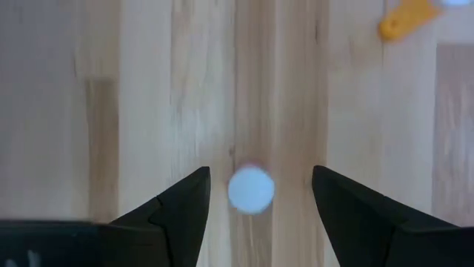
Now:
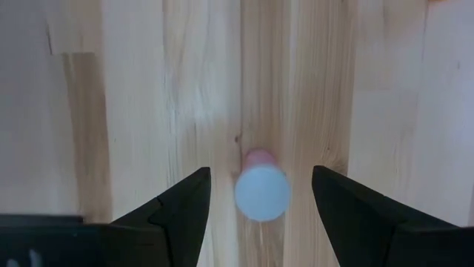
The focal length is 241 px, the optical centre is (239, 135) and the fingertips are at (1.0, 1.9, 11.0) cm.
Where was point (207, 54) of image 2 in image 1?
[206, 80]
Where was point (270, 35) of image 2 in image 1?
[259, 66]
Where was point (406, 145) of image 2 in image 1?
[374, 157]
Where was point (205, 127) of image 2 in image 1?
[203, 142]
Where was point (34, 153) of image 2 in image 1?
[52, 163]
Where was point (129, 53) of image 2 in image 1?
[142, 78]
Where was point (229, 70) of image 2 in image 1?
[225, 94]
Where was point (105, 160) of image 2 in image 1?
[115, 169]
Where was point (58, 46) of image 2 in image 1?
[82, 71]
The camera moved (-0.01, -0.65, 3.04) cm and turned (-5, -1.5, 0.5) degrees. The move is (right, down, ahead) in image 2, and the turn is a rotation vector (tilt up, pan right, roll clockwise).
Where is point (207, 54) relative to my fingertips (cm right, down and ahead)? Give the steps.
In image 1: (206, 80)
Lens distortion: small
Corrected for the turn = (206, 80) rotated by (5, 1.5, -0.5) degrees = (211, 58)
Disparity in x = 211 − 207 = 4 px, too small to triangulate
Estimated depth ≈ 16.5 cm
Right of the camera = (x − centre x) × depth ÷ focal length = (207 − 239) × 16.5 ÷ 241 = -2.2 cm
Down from the camera = (y − centre y) × depth ÷ focal length = (54 − 135) × 16.5 ÷ 241 = -5.5 cm
Offset = (right, down, depth) − fingertips = (-2.2, -5.5, 16.5) − (1.0, 1.9, 11.0) = (-3.2, -7.4, 5.5) cm
Would closing now pinch that exact spot? no
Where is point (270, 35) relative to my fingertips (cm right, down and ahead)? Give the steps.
In image 1: (259, 66)
Lens distortion: small
Corrected for the turn = (259, 66) rotated by (5, 1.5, -0.5) degrees = (265, 42)
Disparity in y = 42 − 35 = 7 px, too small to triangulate
Estimated depth ≈ 16.2 cm
Right of the camera = (x − centre x) × depth ÷ focal length = (270 − 239) × 16.2 ÷ 241 = 2.1 cm
Down from the camera = (y − centre y) × depth ÷ focal length = (35 − 135) × 16.2 ÷ 241 = -6.7 cm
Offset = (right, down, depth) − fingertips = (2.1, -6.7, 16.2) − (1.0, 1.9, 11.0) = (1.1, -8.6, 5.2) cm
Would closing now pinch that exact spot? no
